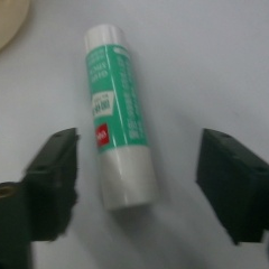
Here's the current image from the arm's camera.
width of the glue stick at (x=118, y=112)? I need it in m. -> It's about 0.024 m across.
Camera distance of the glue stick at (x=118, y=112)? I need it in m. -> I'd estimate 0.115 m.
